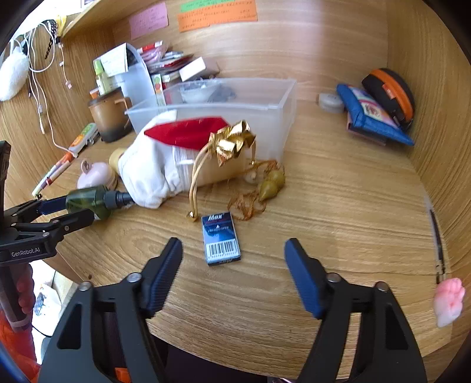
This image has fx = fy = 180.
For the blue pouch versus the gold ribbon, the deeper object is the blue pouch.
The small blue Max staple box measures 2.8 cm across.
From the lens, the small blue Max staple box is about 14.6 cm away.
